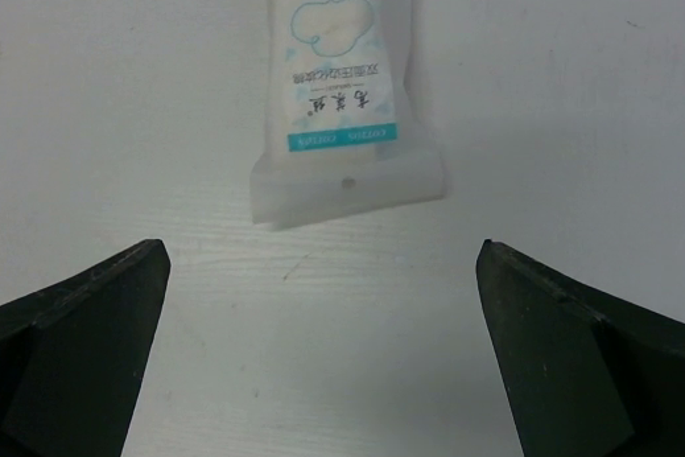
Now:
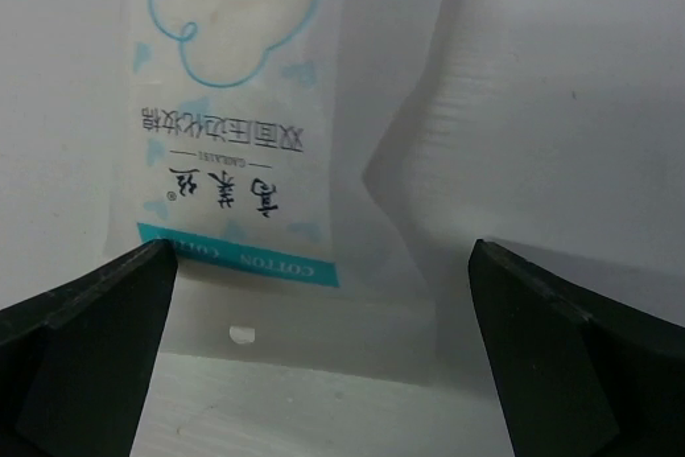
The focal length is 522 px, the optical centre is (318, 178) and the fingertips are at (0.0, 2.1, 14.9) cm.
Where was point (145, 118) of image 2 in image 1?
[295, 78]
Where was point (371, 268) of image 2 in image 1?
[410, 130]
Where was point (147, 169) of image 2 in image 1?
[296, 103]
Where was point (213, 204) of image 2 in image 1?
[333, 111]
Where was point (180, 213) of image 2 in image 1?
[314, 121]
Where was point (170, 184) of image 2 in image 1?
[309, 107]
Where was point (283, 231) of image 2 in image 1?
[371, 112]
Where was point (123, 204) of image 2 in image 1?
[278, 127]
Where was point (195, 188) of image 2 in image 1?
[324, 105]
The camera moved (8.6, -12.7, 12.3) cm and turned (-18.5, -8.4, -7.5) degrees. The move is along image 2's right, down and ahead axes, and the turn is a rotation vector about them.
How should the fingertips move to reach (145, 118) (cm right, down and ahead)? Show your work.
Same point in image 1: (295, 78)
Lens distortion: small
With the camera's turn undone = (295, 78) rotated by (18.5, 8.4, 7.5) degrees = (401, -114)
Parallax in x = 401 - 145 = 256 px
Pixels from centre = 401 - 318 = 83 px
Depth = (focal length × move right - pixels from centre × move ahead) / parallax = (522 × 8.6 - 83 × 12.3) / 256 = (4489.2 - 1020.9) / 256 = 3468.3 / 256 = 13.5 cm
Right of the camera = (x - centre x) × depth / focal length = (145 - 318) × 13.5 / 522 = -4.5 cm
Down from the camera = (y - centre y) × depth / focal length = (118 - 178) × 13.5 / 522 = -1.6 cm
From the fingertips = (right, down, depth) - fingertips = (-4.5, -1.6, 13.5) - (0.0, 2.1, 14.9) = (-4.5, -3.7, -1.4) cm
Would the fingertips close on that exact spot? no
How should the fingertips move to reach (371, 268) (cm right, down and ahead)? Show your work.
Same point in image 1: (410, 130)
Lens distortion: small
With the camera's turn undone = (410, 130) rotated by (18.5, 8.4, 7.5) degrees = (522, -37)
Parallax in y = -37 - 268 = -305 px
Pixels from centre = -37 - 178 = -215 px
Depth = (focal length × move down - pixels from centre × move ahead) / parallax = (522 × (-12.7) - (-215) × 12.3) / (-305) = (-6629.4 - (-2644.5)) / (-305) = -3984.9 / (-305) = 13.1 cm
Right of the camera = (x - centre x) × depth / focal length = (371 - 318) × 13.1 / 522 = 1.3 cm
Down from the camera = (y - centre y) × depth / focal length = (268 - 178) × 13.1 / 522 = 2.3 cm
From the fingertips = (right, down, depth) - fingertips = (1.3, 2.3, 13.1) - (0.0, 2.1, 14.9) = (1.3, 0.2, -1.8) cm
Would the fingertips close on that exact spot? maybe
